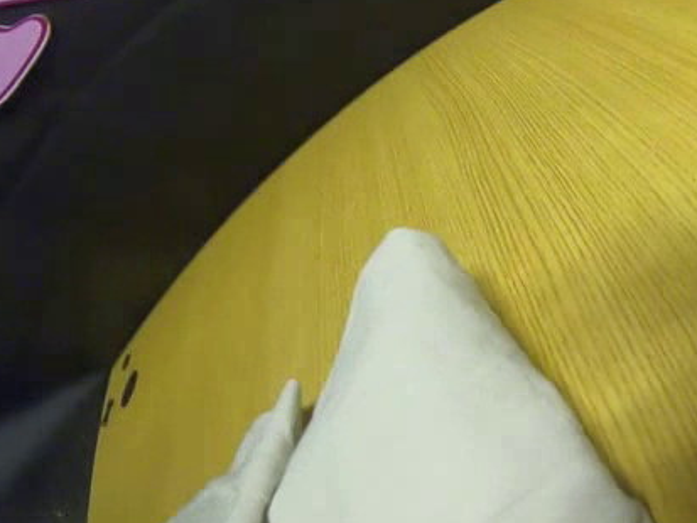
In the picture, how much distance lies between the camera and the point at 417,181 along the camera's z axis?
406 mm

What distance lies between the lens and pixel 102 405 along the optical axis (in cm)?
80.4

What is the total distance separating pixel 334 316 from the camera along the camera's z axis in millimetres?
392

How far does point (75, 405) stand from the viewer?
2.538ft

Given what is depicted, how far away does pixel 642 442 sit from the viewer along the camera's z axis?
170mm

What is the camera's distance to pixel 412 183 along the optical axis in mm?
409
